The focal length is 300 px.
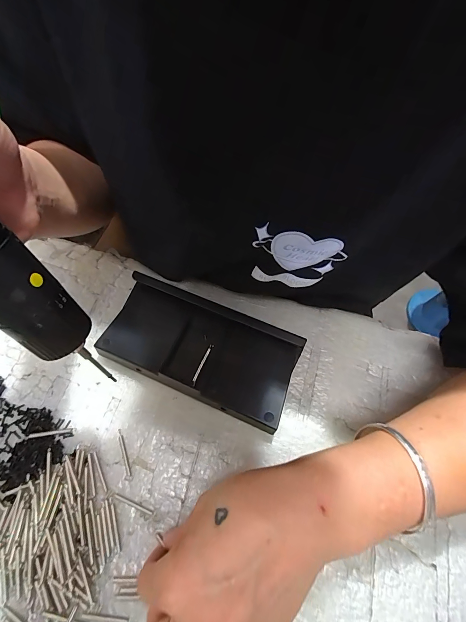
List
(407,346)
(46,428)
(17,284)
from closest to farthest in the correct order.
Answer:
1. (17,284)
2. (46,428)
3. (407,346)

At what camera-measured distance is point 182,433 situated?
0.249 meters

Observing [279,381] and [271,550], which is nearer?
[271,550]

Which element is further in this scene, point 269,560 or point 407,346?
point 407,346

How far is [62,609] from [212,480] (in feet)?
0.398

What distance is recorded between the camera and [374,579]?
207 millimetres

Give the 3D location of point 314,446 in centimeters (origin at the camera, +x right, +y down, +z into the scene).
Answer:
(6.5, 10.8, 24.3)

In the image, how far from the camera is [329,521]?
15.0 cm

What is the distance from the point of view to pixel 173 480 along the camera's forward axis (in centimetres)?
23.4

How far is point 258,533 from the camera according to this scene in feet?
0.493

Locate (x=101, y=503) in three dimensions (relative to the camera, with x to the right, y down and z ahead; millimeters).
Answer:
(-98, 143, 225)

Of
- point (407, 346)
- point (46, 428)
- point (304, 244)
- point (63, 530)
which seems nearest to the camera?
point (304, 244)

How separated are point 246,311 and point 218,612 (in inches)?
8.21

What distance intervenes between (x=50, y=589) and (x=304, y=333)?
0.262m

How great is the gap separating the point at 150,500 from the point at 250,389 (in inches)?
4.37

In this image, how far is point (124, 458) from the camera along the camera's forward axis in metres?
0.240

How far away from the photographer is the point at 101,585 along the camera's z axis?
20.6cm

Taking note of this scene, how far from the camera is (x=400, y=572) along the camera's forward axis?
207 mm

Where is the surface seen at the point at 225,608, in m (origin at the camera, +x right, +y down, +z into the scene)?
(-0.003, 0.138, 0.140)

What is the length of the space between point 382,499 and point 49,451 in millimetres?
236

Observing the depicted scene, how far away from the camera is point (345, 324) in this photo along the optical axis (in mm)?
286

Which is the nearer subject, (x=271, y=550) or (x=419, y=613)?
(x=271, y=550)

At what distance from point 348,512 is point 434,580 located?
128 mm
